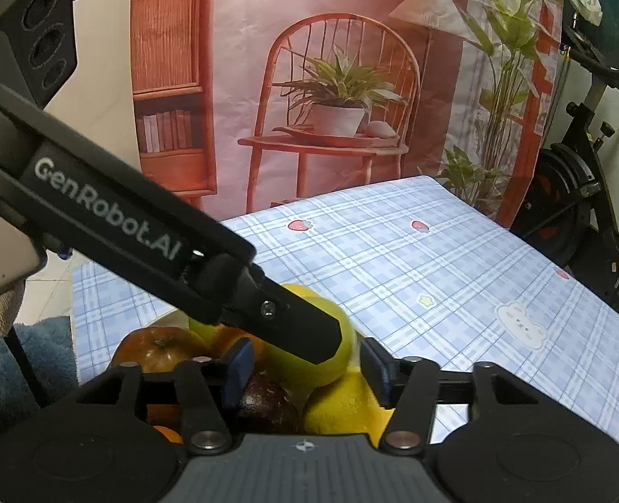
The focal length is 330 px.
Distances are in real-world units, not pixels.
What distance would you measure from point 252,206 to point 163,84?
40.7cm

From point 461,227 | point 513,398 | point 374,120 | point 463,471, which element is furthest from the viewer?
point 374,120

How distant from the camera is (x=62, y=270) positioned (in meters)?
0.998

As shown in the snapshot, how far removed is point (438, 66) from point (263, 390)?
0.876m

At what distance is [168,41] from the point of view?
1.967ft

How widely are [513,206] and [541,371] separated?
3.146ft

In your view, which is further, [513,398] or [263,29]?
[263,29]

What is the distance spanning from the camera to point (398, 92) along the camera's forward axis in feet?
2.501

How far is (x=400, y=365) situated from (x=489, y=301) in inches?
9.86

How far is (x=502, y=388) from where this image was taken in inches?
2.86

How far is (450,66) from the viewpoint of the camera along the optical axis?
724mm

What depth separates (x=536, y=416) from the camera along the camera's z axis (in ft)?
0.172

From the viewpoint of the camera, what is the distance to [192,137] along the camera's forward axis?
748mm

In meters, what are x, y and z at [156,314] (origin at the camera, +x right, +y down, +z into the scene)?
(-0.127, 0.052, 0.253)

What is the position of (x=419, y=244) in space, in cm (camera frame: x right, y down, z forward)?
(12.8, -0.9, 37.1)

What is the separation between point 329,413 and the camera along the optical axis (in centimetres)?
14.5

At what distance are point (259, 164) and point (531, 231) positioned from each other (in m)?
0.977

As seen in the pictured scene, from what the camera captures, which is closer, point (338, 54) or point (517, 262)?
point (517, 262)

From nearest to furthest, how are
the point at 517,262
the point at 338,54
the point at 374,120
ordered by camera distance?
the point at 517,262
the point at 338,54
the point at 374,120

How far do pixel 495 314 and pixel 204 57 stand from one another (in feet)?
2.469

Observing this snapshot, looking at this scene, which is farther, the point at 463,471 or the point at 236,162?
the point at 236,162

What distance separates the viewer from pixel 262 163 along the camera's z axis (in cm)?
83.0

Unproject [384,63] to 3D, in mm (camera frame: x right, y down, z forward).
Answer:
(187, -466, 713)
